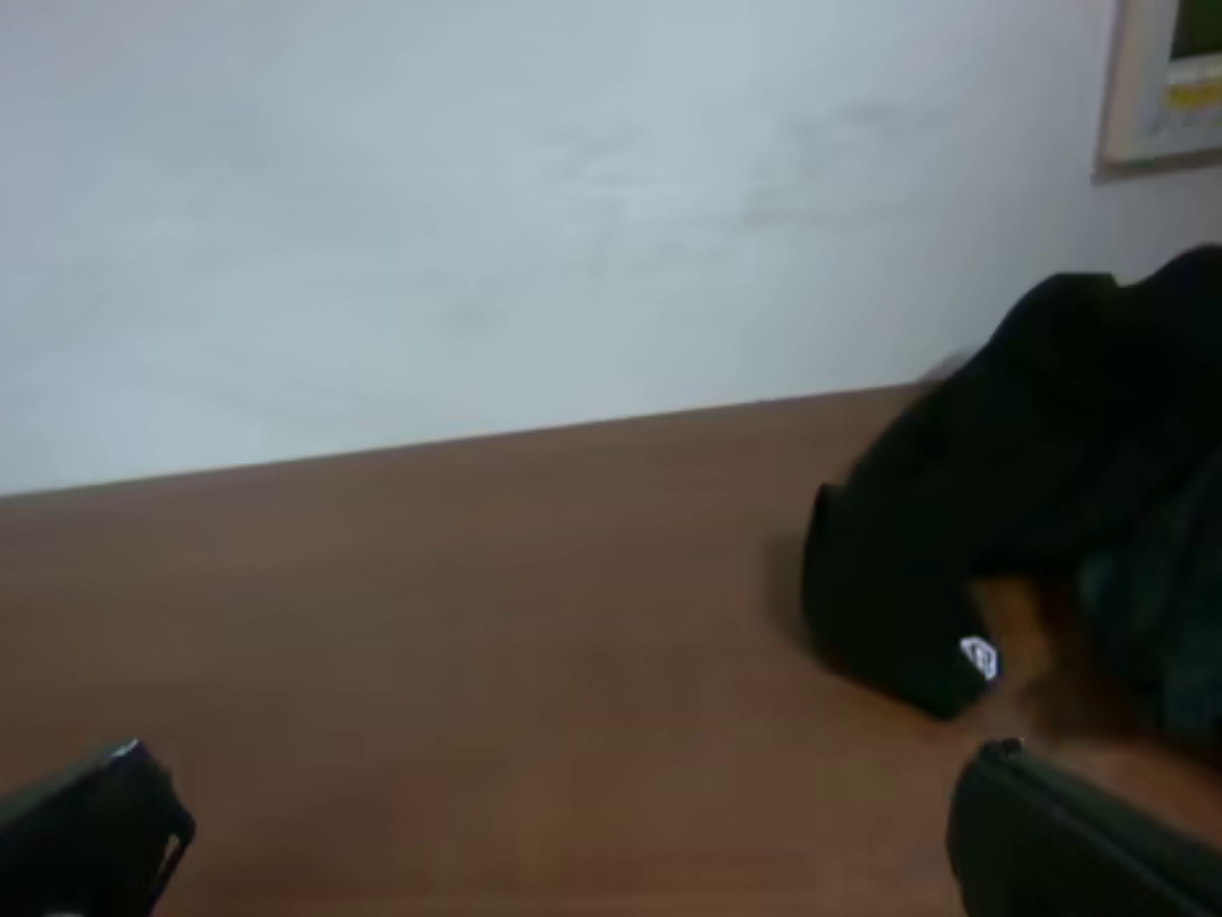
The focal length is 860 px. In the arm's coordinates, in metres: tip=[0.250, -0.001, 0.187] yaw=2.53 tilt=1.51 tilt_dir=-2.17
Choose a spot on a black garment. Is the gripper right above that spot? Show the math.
Black garment: at (1133, 391)
Going straight down, the gripper lands: below the image
Gap right in the image ≈ 0.253 m
Gap up in the image ≈ 0.302 m
Image right, in the arm's axes = (cos(yaw), sin(yaw)) = (cos(2.53), sin(2.53)) = (-0.819, 0.574)
Image up, in the arm's axes = (-sin(yaw), cos(yaw)) = (-0.574, -0.819)
Move = gap right × image right + gap up × image up = 0.253 × (-0.819, 0.574) + 0.302 × (-0.574, -0.819) = (-0.381, -0.102) m
Target = tip + move = (0.250, -0.001) + (-0.381, -0.102) = (-0.131, -0.103) m
Distance to move = √((-0.381)² + (-0.102)²) = 0.394 m
Lined up (within 0.02 m)? 0.394 ≥ 0.02, so no
